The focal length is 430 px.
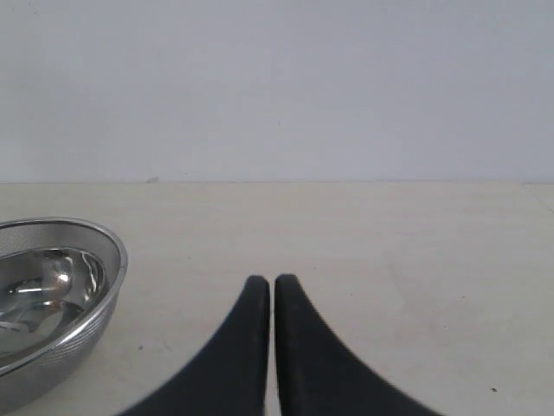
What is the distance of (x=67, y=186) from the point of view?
674mm

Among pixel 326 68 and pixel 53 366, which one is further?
pixel 326 68

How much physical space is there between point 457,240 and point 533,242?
89mm

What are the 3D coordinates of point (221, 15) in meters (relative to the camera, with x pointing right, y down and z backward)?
(-0.074, -0.237, -0.583)

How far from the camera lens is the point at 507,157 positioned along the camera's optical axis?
0.658 metres

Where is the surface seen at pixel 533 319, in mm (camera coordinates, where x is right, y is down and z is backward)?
(240, 121, -401)

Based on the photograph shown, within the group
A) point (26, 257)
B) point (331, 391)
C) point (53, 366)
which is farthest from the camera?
point (26, 257)

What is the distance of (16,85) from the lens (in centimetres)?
63.9

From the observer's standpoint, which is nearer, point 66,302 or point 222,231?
point 66,302

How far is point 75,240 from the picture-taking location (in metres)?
0.407

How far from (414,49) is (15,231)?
1.745 ft

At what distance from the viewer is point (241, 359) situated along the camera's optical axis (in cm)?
7.3

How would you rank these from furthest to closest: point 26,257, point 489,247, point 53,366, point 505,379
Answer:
point 489,247 → point 26,257 → point 505,379 → point 53,366

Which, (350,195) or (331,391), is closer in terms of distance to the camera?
(331,391)

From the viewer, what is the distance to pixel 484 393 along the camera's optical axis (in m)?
0.329

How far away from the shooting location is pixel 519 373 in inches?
13.59

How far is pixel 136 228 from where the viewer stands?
0.556 meters

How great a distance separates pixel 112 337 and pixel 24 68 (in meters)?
0.449

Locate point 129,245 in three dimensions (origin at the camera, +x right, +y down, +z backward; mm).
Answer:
(-177, 68, -518)

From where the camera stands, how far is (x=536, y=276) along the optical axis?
45.8 centimetres

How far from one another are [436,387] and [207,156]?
1.517ft

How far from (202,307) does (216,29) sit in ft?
1.241

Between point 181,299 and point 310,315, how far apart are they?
0.367m
